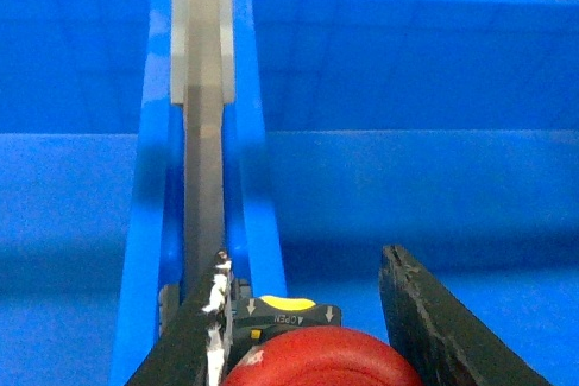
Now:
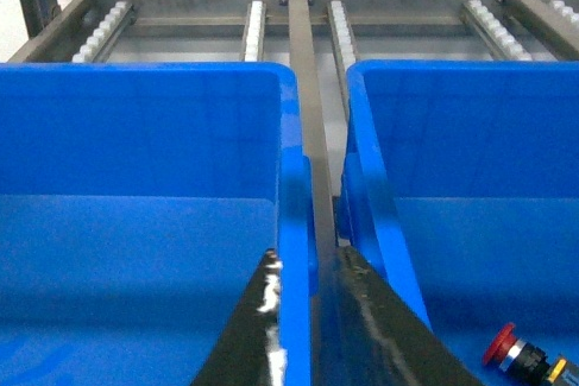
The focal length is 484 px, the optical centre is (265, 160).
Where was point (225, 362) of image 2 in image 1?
on the gripper
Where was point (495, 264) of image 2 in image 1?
[389, 203]
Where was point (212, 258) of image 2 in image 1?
[85, 208]
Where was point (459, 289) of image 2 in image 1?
[351, 232]
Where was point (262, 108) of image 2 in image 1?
[133, 36]
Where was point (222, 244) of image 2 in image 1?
[98, 190]
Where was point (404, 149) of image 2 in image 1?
[302, 82]
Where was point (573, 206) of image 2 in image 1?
[471, 138]
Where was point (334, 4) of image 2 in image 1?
out of view
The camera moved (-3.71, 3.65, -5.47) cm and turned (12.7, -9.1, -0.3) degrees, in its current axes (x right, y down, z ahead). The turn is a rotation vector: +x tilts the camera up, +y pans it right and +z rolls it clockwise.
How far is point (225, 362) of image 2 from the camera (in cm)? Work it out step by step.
In image 1: it moves with the camera, so can't triangulate
Depth ≈ 6.9 cm
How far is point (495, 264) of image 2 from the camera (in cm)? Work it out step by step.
In image 1: (389, 203)
Lens distortion: small
Without the rotation = (389, 203) rotated by (-12.7, 9.1, 0.3) degrees = (483, 322)
Shift in y = 322 - 264 = 58 px
Pixels from centre = 322 - 160 = 162 px
Depth = (focal length * move down - pixels from centre * move ahead) / shift = (484 * 3.65 - 162 * (-5.47)) / 58 = (1766.6 - (-886.14)) / 58 = 2652.74 / 58 = 45.7 cm
